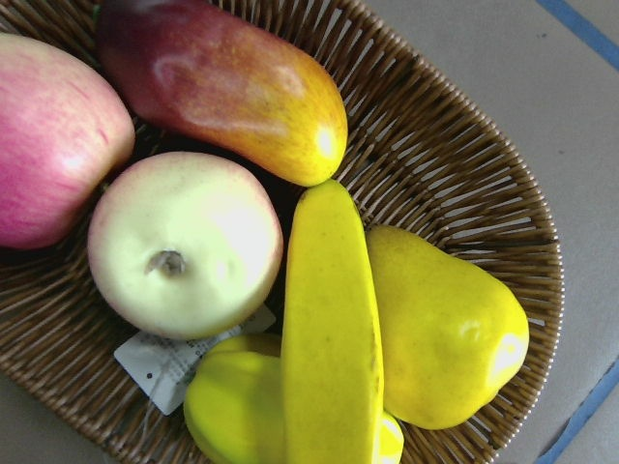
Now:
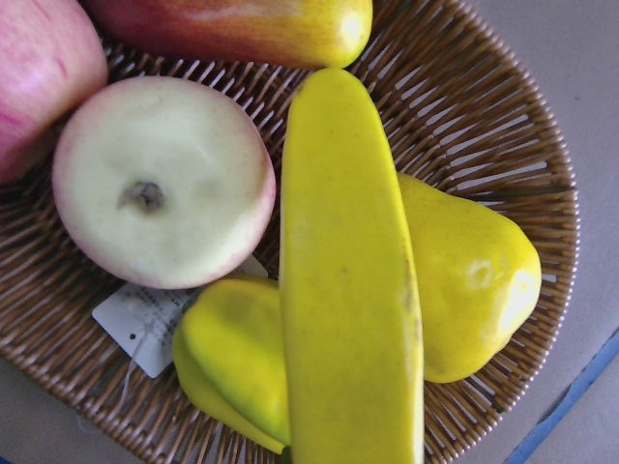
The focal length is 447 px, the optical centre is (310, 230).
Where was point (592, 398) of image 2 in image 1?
[591, 432]
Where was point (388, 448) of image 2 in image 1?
out of view
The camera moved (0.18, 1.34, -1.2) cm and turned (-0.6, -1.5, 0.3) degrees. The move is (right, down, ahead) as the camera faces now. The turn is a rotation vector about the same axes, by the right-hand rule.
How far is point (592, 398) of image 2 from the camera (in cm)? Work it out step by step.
Same point in image 1: (591, 432)
Lens distortion: small
Corrected for the turn = (591, 432) rotated by (0.6, 1.5, -0.3) degrees = (607, 428)
Parallax in y = 428 − 398 = 30 px
Pixels from centre = 428 − 230 = 198 px
Depth = (focal length × move down − pixels from centre × move ahead) / parallax = (447 × 1.34 − 198 × (-1.2)) / 30 = (598.98 − (-237.6)) / 30 = 836.58 / 30 = 27.9 cm
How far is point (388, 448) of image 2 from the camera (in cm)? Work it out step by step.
Same point in image 1: out of view, so can't triangulate
Estimated depth ≈ 9.1 cm
